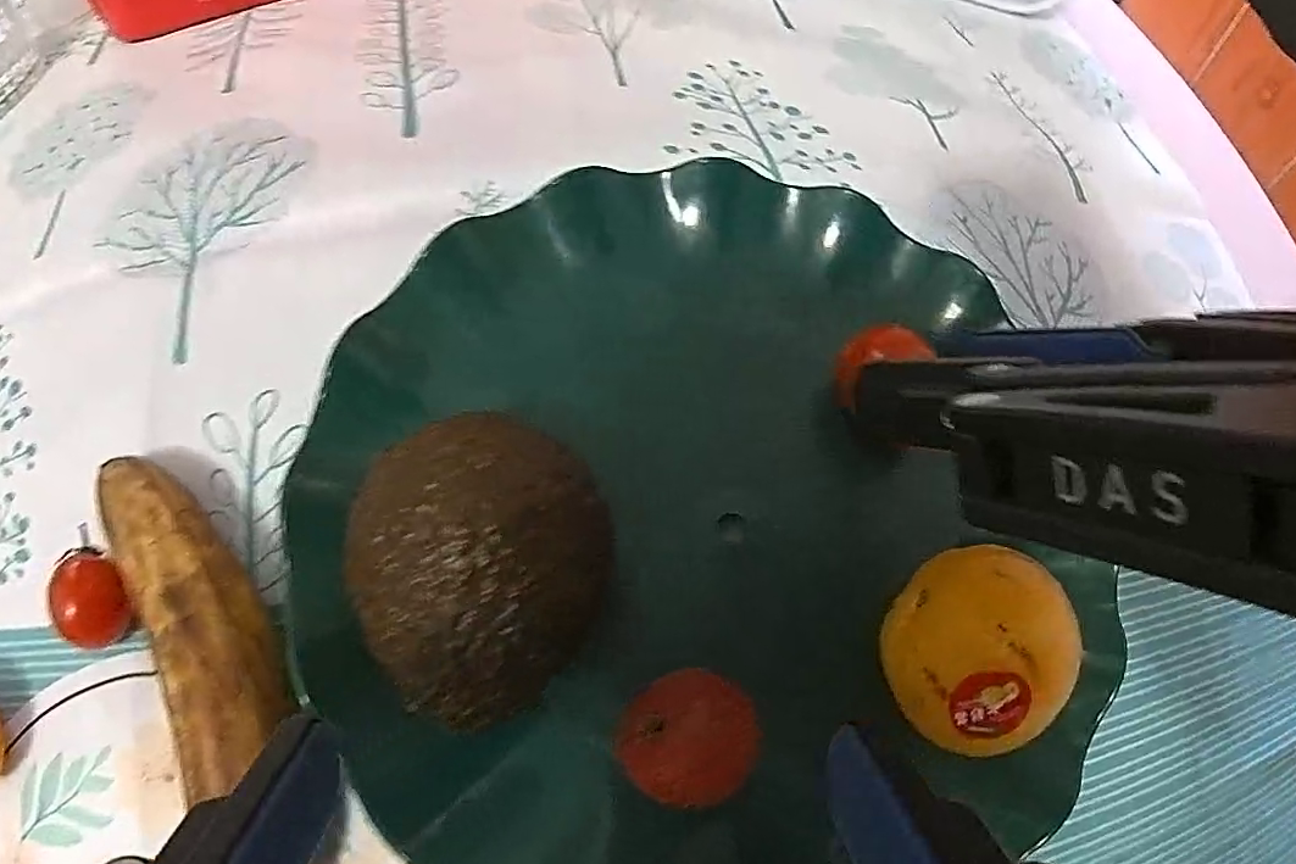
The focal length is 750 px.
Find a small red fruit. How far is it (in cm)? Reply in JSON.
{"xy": [688, 739], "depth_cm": 16.1}
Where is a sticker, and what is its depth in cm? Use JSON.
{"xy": [991, 703], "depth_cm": 14.8}
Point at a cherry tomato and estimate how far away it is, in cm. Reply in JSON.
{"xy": [87, 598], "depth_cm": 18.1}
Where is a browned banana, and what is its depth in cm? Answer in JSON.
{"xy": [188, 633], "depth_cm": 16.8}
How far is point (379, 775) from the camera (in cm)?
16.7
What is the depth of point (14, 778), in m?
0.182
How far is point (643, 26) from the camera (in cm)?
28.9
